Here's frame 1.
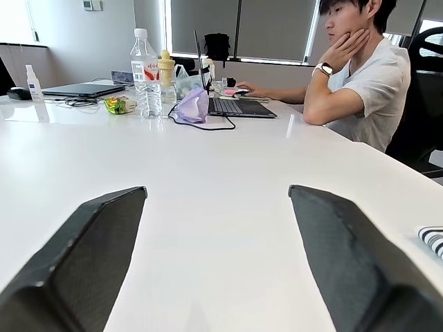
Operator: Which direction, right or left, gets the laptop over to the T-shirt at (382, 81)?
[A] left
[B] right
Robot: [B] right
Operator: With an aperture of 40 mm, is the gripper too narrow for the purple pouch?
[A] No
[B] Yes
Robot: [B] Yes
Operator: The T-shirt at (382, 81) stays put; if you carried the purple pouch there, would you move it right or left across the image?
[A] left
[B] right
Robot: [B] right
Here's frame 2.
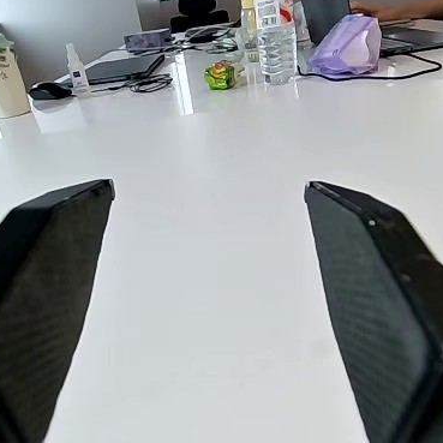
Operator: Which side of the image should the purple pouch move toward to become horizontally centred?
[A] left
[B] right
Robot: [A] left
